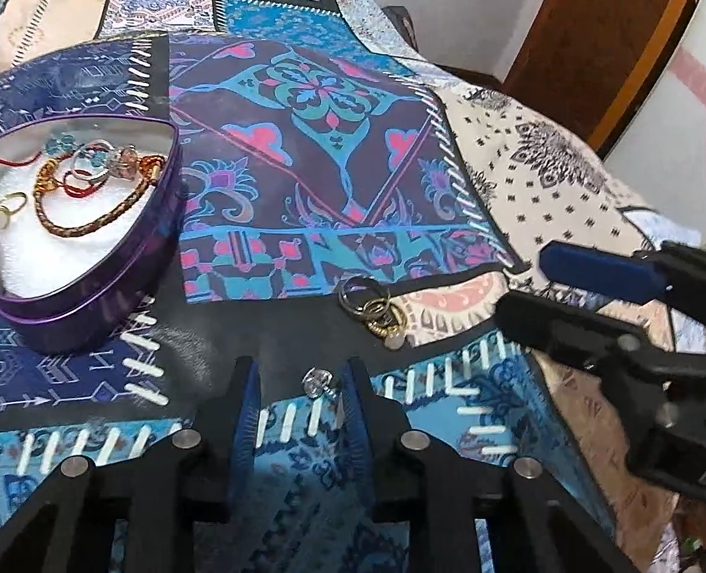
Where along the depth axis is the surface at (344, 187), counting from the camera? 199 mm
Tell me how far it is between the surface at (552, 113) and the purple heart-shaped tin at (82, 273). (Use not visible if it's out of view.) 2142 mm
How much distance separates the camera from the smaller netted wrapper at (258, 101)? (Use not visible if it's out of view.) not visible
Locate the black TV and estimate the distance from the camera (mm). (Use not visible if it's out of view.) not visible
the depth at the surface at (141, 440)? 94 mm
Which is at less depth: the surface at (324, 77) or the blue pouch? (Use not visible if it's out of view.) not visible
